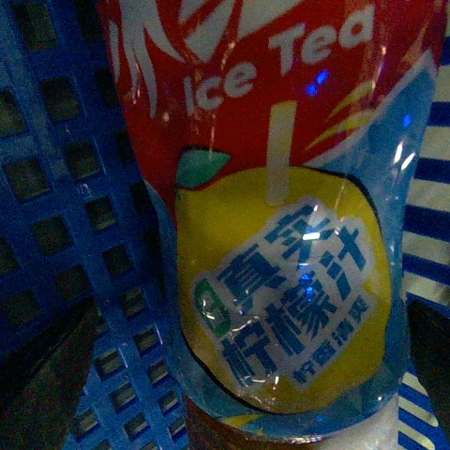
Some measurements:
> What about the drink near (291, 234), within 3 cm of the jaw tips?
no
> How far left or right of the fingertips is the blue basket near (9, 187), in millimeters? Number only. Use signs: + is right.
-54
